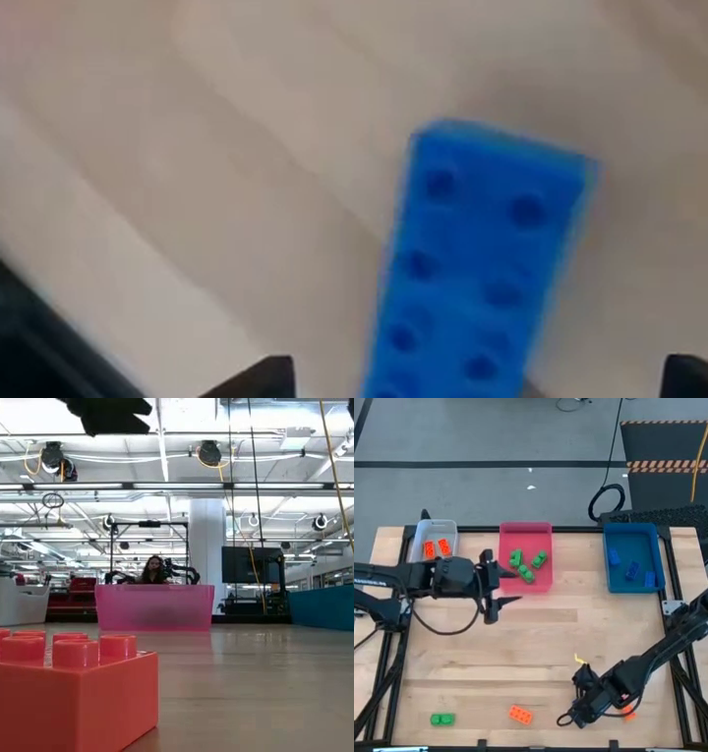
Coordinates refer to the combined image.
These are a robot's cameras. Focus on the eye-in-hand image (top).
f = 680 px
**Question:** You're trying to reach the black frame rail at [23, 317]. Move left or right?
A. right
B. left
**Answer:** B

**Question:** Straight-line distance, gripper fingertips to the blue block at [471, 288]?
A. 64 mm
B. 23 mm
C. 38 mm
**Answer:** B

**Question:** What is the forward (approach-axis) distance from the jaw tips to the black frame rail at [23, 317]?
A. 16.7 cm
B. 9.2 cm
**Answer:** B

